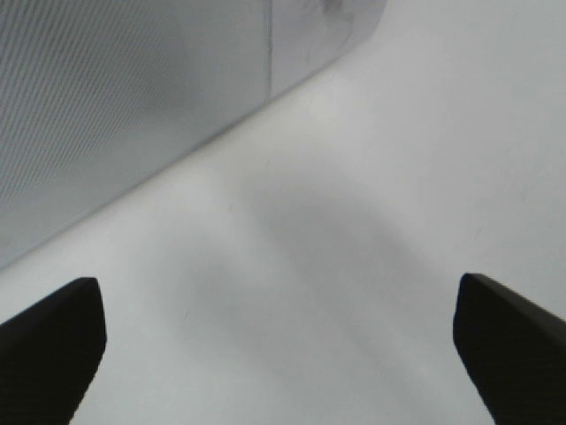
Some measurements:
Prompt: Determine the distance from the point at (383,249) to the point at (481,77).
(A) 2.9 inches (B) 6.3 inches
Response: B

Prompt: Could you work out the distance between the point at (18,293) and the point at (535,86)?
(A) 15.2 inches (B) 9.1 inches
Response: A

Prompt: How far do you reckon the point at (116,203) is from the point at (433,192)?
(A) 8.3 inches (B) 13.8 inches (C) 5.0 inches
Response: A

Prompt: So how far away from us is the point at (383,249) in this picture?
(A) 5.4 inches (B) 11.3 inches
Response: B

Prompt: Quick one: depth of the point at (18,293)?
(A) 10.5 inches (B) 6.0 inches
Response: A

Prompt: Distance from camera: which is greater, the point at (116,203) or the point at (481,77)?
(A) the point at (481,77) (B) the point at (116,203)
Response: A

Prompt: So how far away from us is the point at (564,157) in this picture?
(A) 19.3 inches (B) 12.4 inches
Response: B

